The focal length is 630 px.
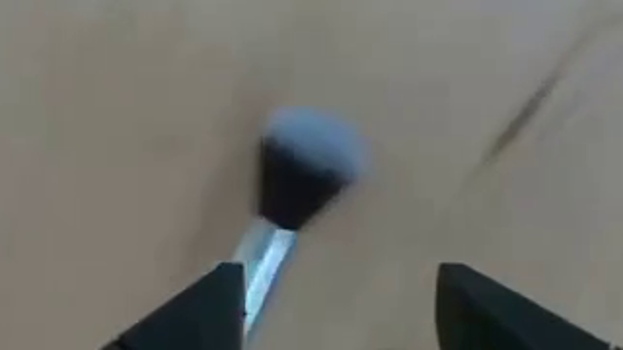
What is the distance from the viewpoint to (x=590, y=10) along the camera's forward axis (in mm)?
144

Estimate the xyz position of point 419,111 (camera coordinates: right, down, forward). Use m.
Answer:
(0.025, -0.015, 0.148)

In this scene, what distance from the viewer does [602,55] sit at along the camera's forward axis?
0.478 ft

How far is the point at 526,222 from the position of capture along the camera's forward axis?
153 millimetres

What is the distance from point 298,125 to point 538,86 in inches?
2.17

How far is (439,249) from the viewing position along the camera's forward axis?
6.06 inches

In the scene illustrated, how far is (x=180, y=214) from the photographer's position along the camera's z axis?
152 mm

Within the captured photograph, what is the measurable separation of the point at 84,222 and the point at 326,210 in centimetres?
6.0

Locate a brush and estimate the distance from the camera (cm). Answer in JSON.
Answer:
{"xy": [293, 195], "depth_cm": 15.2}

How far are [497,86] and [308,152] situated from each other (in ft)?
0.150

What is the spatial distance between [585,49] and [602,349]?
8.9 centimetres

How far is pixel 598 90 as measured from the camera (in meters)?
0.147

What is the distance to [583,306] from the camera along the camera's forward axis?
0.156 meters

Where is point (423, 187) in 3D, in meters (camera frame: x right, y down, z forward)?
(0.026, 0.003, 0.151)

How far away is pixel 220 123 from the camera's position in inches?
5.85
